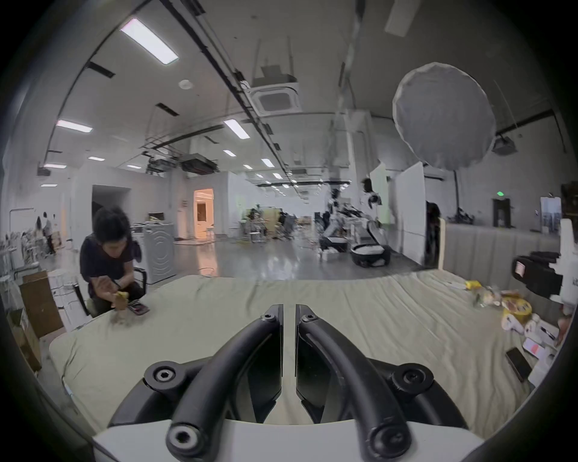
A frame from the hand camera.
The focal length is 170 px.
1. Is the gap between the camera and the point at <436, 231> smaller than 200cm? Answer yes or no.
No
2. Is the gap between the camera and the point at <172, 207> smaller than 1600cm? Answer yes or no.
Yes
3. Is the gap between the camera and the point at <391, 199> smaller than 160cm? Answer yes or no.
No
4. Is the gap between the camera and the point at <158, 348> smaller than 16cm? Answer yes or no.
No
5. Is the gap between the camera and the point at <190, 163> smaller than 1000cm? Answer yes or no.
Yes
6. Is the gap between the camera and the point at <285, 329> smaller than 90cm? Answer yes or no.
Yes
